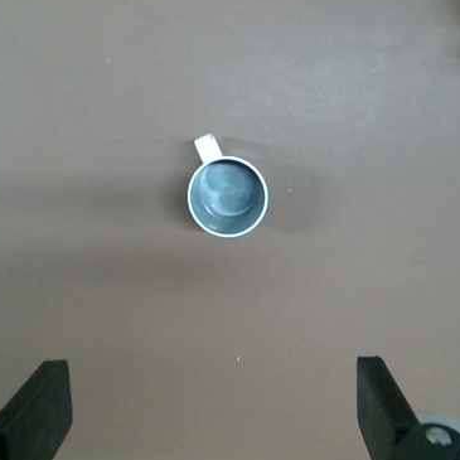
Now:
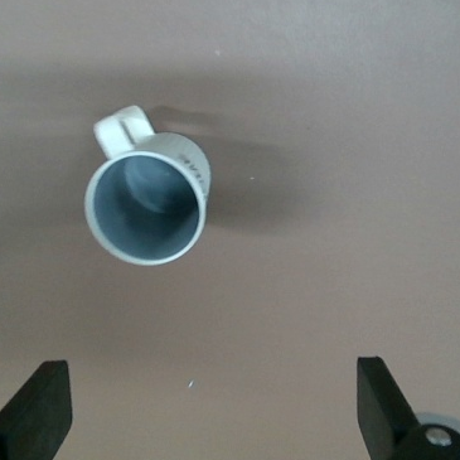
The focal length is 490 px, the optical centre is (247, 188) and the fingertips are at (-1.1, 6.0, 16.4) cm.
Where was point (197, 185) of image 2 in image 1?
[264, 180]
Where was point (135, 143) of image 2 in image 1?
[220, 152]
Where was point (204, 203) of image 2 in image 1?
[268, 196]
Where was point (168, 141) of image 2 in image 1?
[237, 156]
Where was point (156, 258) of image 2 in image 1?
[230, 233]
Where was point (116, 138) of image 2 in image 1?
[209, 147]
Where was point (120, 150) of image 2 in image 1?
[212, 156]
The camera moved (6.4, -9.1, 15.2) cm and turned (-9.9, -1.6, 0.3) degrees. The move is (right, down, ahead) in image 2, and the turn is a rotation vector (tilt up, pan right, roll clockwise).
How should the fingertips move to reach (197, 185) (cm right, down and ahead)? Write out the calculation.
In image 1: (264, 180)
Lens distortion: small
With the camera's turn undone = (264, 180) rotated by (9.9, 1.6, -0.3) degrees = (278, 94)
Shift in y = 94 − 185 = -91 px
Pixels from centre = 94 − 188 = -94 px
Depth = (focal length × move down − pixels from centre × move ahead) ÷ shift = (490 × (-9.1) − (-94) × 15.2) ÷ (-91) = (-4459 − (-1428.8)) ÷ (-91) = -3030.2 ÷ (-91) = 33.3 cm
Right of the camera = (x − centre x) × depth ÷ focal length = (197 − 247) × 33.3 ÷ 490 = -3.4 cm
Down from the camera = (y − centre y) × depth ÷ focal length = (185 − 188) × 33.3 ÷ 490 = -0.2 cm
From the fingertips = (right, down, depth) − fingertips = (-3.4, -0.2, 33.3) − (-1.1, 6.0, 16.4) = (-2.3, -6.2, 16.9) cm
Would the fingertips close on that exact spot? no
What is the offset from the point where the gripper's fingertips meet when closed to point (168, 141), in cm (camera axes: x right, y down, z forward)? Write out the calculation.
In image 1: (237, 156)
Lens distortion: small
With the camera's turn undone = (237, 156) rotated by (9.9, 1.6, -0.3) degrees = (250, 69)
Shift in x = 250 − 168 = 82 px
Pixels from centre = 250 − 247 = 3 px
Depth = (focal length × move right − pixels from centre × move ahead) ÷ shift = (490 × 6.4 − 3 × 15.2) ÷ 82 = (3136 − 45.6) ÷ 82 = 3090.4 ÷ 82 = 37.7 cm
Right of the camera = (x − centre x) × depth ÷ focal length = (168 − 247) × 37.7 ÷ 490 = -6.1 cm
Down from the camera = (y − centre y) × depth ÷ focal length = (141 − 188) × 37.7 ÷ 490 = -3.6 cm
From the fingertips = (right, down, depth) − fingertips = (-6.1, -3.6, 37.7) − (-1.1, 6.0, 16.4) = (-5.0, -9.6, 21.3) cm
Would the fingertips close on that exact spot? no
